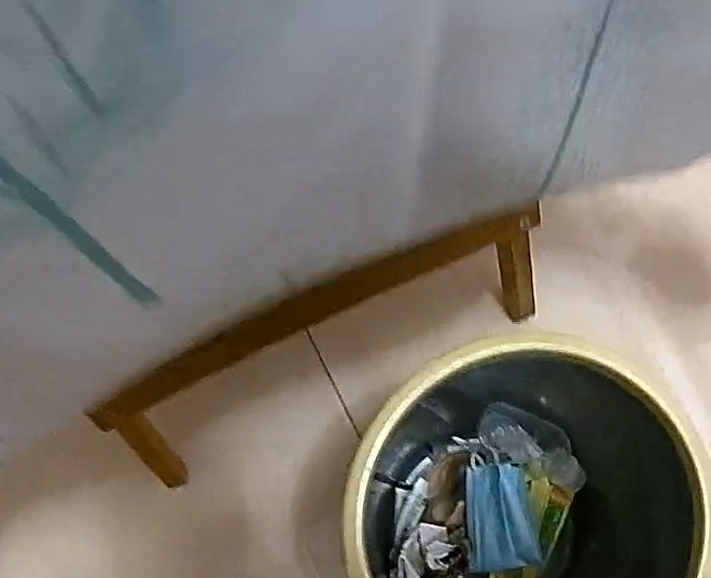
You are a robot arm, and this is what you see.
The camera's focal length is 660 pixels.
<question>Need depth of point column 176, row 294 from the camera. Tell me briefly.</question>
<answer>Depth: 147 mm.</answer>
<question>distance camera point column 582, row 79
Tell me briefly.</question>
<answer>140 mm, roughly.</answer>
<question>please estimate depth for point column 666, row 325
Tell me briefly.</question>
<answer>Roughly 662 mm from the viewpoint.</answer>
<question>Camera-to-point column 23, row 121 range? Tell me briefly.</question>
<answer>82 mm or so.</answer>
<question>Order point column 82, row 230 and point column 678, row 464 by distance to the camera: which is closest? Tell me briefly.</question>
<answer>Point column 82, row 230.</answer>
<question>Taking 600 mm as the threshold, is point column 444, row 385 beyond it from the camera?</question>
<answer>no</answer>
